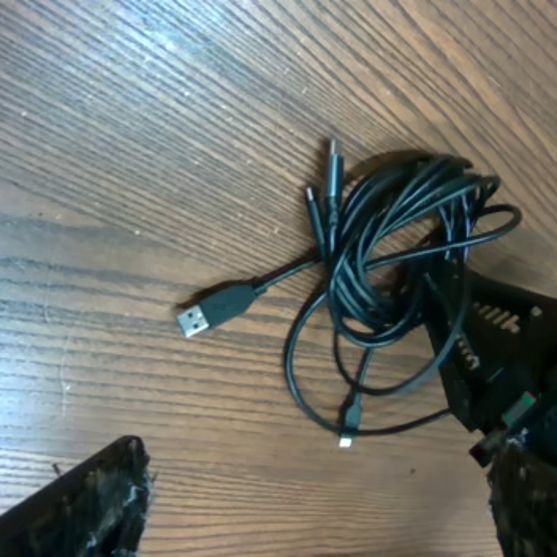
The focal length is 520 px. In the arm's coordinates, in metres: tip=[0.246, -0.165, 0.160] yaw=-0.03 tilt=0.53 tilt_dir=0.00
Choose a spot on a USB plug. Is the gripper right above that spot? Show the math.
USB plug: at (198, 318)
Going straight down, the gripper lands at: (132, 217)
Error right in the picture ≈ 0.023 m
Error up in the picture ≈ -0.056 m
Picture right, in the arm's axes = (cos(yaw), sin(yaw)) = (cos(-0.03), sin(-0.03)) = (1.000, -0.030)
Picture up, in the arm's axes = (-sin(yaw), cos(yaw)) = (0.030, 1.000)
Move = error right × picture right + error up × picture up = 0.023 × (1.000, -0.030) + (-0.056) × (0.030, 1.000) = (0.021, -0.057) m
Goal = tip + move = (0.246, -0.165) + (0.021, -0.057) = (0.267, -0.222) m
Length of the move = √(0.021² + (-0.057)²) = 0.061 m
Lined up (within 0.02 m)? 0.061 ≥ 0.02, so no
